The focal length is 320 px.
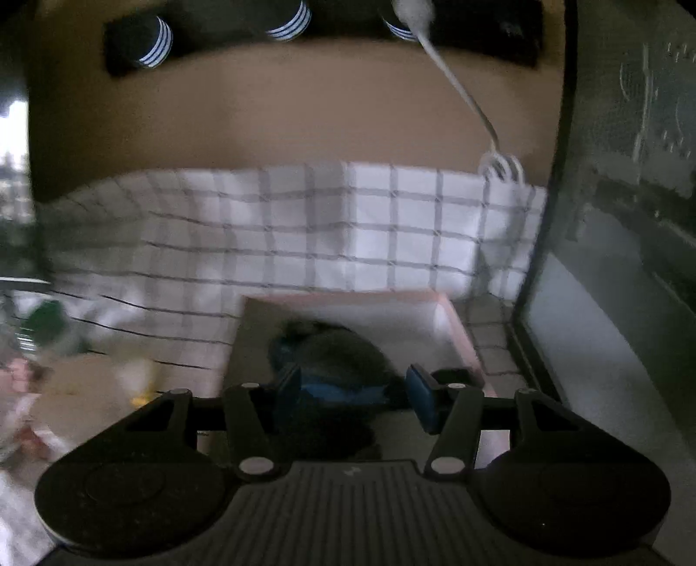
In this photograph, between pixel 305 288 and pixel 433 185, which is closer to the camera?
pixel 433 185

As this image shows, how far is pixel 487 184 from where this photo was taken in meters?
0.276

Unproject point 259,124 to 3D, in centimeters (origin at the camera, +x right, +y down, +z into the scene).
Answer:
(-10.2, -17.7, 29.8)

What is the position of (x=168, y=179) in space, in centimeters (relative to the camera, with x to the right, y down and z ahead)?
(-20.4, -12.4, 29.5)

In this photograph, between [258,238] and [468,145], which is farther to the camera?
[258,238]

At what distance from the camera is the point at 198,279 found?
0.343m

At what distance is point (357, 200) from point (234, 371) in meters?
0.213

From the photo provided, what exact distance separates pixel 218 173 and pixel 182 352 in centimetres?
19.1

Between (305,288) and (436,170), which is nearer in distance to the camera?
(436,170)

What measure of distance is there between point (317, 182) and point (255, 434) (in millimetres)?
294

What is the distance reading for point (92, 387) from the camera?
0.466ft

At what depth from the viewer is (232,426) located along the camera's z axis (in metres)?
0.069

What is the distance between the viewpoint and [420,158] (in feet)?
1.026

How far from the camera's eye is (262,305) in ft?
0.937

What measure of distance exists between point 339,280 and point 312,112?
0.188 meters

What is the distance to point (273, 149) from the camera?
12.32 inches

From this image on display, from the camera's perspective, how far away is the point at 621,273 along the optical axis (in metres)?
0.168

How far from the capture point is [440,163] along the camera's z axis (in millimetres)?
313

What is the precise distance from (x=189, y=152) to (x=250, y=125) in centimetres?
8.1

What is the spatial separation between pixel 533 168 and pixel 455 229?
0.405 ft

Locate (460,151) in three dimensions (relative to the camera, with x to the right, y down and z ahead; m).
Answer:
(0.109, -0.148, 0.304)
